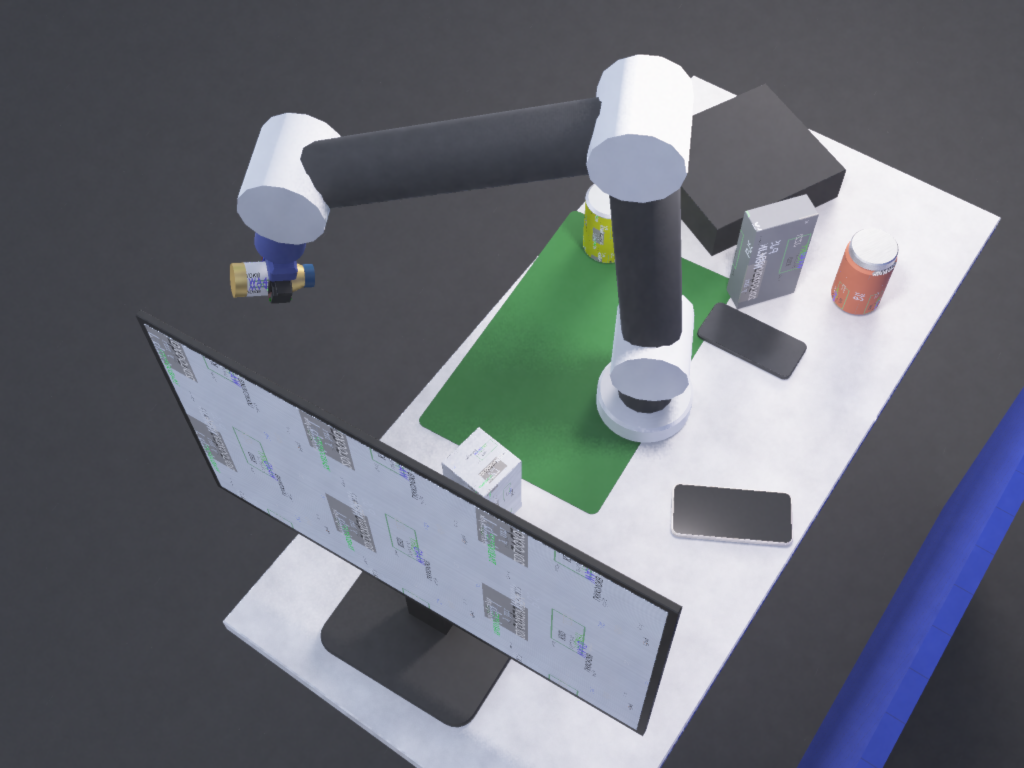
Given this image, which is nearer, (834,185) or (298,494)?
(298,494)

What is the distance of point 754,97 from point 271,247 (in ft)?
2.801

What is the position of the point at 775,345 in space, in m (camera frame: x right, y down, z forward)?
(0.372, -0.054, 1.686)

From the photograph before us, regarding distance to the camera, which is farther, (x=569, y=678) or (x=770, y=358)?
(x=770, y=358)

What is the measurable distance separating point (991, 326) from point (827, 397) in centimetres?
125.5

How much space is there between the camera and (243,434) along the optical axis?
1.266 m

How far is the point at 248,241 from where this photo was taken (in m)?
2.867

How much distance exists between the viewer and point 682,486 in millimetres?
1571

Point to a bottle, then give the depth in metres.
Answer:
[258,278], 1.493 metres

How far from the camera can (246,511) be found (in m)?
2.487

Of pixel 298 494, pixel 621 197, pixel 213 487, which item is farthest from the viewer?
pixel 213 487

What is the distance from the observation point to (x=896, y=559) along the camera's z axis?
2.414 metres

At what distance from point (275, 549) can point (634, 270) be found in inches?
52.90

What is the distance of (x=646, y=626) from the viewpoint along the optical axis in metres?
1.057

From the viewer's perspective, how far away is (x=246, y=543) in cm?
244.9

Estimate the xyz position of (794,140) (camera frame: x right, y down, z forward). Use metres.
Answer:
(0.430, -0.371, 1.818)

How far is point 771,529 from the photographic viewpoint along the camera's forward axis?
153.7 centimetres

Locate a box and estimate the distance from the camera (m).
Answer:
[486,470], 1.453 m

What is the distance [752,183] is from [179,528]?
1.388m
